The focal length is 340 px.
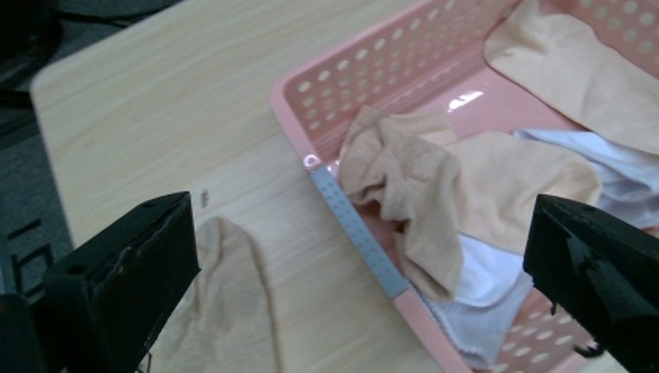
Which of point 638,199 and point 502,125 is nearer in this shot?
point 638,199

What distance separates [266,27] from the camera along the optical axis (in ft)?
1.094

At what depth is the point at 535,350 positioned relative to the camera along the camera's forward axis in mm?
170

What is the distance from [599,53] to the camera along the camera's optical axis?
11.29 inches

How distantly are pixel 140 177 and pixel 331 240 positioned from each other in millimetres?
174

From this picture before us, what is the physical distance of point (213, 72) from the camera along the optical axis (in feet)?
1.051

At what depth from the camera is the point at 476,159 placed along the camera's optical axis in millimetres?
247

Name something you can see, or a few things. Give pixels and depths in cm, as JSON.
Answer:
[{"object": "table", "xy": [156, 100], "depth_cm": 31.5}, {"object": "tan sock", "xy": [221, 310], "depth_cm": 24.5}]

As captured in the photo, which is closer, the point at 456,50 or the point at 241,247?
the point at 241,247

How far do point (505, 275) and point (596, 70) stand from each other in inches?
7.80

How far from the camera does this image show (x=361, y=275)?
0.811 ft

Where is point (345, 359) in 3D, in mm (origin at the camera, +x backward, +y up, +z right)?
(-230, -119, 11)

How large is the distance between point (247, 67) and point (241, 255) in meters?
0.178

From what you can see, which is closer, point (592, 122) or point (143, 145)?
point (592, 122)

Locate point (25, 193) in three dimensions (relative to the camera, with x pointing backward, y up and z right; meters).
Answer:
(-1.010, -0.020, -0.917)

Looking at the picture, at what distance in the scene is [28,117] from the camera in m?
1.090

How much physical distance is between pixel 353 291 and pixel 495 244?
10.4cm

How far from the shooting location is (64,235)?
37.56 inches
